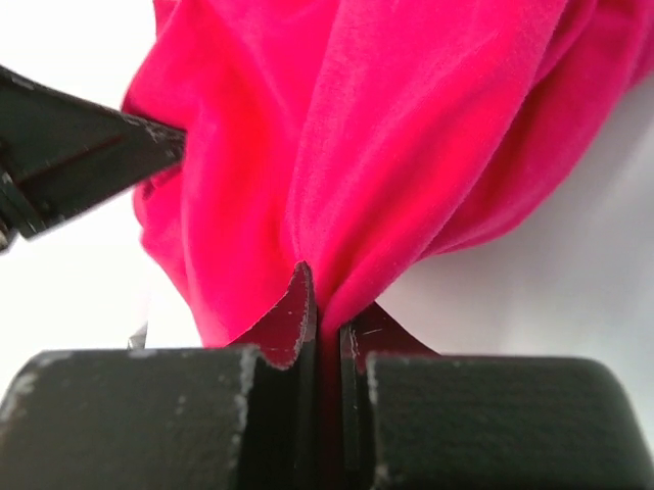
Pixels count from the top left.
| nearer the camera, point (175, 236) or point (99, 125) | Point (99, 125) |
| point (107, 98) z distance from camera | 48.7 cm |
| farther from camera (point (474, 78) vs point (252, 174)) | Point (252, 174) |
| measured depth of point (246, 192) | 19.9 cm |
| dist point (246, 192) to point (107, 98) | 40.3 cm |
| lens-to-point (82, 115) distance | 19.1 cm |
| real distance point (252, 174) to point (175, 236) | 7.5 cm |
